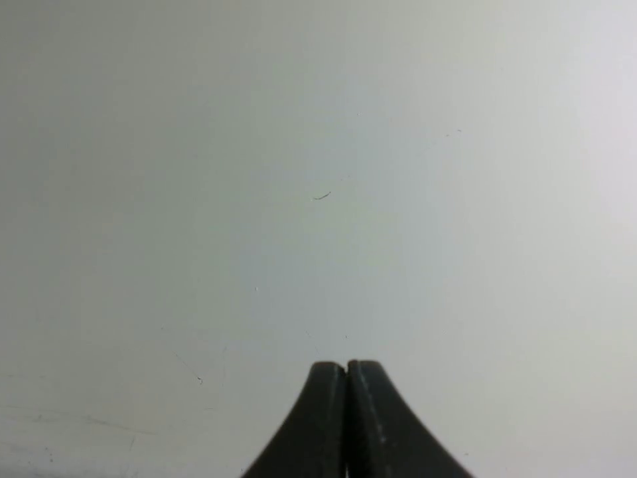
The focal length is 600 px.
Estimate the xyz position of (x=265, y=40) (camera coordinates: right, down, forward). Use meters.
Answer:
(-0.052, -0.197, 0.603)

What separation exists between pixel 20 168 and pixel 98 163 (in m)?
0.080

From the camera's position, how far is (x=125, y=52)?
605 millimetres

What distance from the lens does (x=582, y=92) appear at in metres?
0.616

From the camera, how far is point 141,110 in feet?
2.014

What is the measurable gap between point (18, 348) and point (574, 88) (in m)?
0.640

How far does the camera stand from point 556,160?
624 mm

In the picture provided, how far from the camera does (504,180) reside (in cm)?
62.8

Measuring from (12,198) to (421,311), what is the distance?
44.1 cm

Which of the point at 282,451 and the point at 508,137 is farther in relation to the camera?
the point at 508,137

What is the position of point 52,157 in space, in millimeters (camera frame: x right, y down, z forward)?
(-272, -83, 623)

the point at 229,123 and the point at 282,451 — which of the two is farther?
the point at 229,123

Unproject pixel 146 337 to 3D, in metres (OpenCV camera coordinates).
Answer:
(-0.184, 0.105, 0.645)

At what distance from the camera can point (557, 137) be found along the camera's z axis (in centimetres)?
62.1

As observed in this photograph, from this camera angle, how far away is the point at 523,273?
640mm

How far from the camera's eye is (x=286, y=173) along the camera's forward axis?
2.050 feet

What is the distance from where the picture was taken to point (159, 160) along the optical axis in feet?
2.040

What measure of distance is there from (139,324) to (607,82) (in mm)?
547

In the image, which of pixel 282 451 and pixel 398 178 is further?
pixel 398 178

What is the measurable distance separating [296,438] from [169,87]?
57.3cm

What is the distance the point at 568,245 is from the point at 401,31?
283 mm
